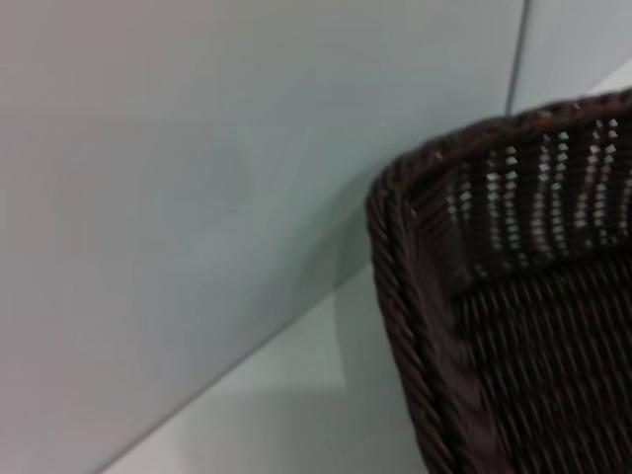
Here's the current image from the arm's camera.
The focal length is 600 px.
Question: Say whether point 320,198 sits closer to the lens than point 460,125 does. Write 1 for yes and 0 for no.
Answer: 1

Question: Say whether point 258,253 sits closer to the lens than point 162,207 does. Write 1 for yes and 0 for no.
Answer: 0

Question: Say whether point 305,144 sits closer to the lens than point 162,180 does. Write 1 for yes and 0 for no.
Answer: 0

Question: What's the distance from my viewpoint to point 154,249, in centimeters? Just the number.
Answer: 23.2

